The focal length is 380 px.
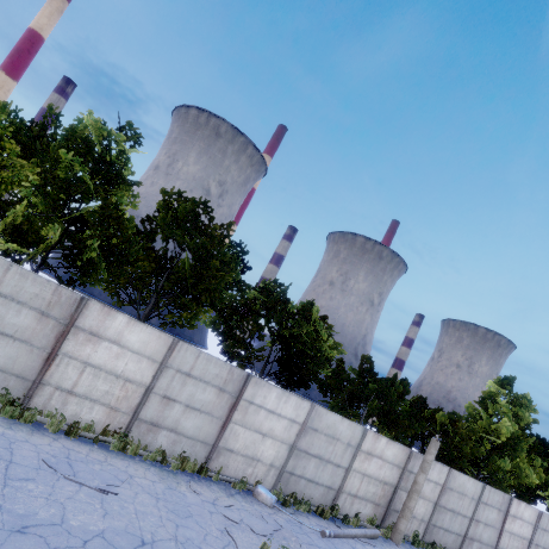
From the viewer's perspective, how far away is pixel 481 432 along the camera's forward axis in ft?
75.4

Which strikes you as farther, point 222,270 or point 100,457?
point 222,270

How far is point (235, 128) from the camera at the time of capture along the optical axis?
82108 millimetres

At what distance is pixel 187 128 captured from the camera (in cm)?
8264

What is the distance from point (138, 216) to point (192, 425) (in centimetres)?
6945

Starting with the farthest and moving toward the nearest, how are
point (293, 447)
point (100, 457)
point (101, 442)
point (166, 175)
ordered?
point (166, 175) > point (293, 447) > point (101, 442) > point (100, 457)

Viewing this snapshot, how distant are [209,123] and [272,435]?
78.2 m

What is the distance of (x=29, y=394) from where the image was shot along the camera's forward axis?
433 inches

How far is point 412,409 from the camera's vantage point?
852 inches

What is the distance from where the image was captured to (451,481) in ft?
58.9

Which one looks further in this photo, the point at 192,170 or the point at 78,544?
the point at 192,170

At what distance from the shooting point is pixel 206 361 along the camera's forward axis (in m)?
13.2

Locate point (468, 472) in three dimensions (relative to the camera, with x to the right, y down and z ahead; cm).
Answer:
(1298, 1323, 2424)

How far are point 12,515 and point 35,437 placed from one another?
3.49 m

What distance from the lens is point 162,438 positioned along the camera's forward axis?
493 inches

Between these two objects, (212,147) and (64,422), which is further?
(212,147)

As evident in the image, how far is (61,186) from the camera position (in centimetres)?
1438

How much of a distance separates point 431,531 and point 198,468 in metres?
12.8

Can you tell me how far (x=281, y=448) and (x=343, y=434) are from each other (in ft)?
9.41

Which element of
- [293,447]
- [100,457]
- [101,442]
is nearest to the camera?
[100,457]

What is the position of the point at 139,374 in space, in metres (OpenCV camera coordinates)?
(-4.37, 3.29, 12.28)

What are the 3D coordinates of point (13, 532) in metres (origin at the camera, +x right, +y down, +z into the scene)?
(-4.43, 4.41, 6.26)

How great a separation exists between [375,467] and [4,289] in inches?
606
